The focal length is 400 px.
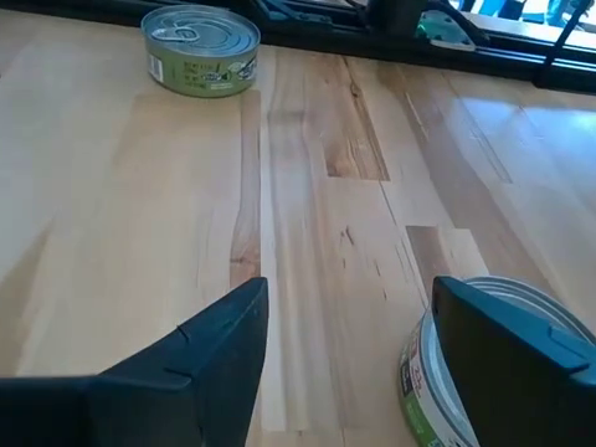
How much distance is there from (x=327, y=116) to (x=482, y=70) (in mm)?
211

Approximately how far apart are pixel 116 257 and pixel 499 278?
0.185 m

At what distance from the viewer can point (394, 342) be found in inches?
7.53

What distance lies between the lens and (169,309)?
0.187m

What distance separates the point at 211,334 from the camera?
2.86 inches

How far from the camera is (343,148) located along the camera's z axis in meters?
0.292

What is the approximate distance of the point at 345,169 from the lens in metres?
0.275

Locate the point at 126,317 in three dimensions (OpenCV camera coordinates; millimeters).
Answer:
(-76, 42, 182)

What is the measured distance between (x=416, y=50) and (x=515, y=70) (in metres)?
0.116

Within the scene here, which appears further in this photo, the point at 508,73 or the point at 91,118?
the point at 508,73

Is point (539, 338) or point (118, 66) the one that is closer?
point (539, 338)

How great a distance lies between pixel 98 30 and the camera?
0.358m

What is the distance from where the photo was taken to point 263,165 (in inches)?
10.47

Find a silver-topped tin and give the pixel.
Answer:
[445, 392]

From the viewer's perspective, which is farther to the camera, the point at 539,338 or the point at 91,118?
the point at 91,118

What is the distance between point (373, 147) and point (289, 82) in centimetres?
10.1

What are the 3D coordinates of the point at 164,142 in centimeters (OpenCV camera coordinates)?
(-8.7, -5.3, 26.7)

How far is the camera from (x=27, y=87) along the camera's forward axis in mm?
287
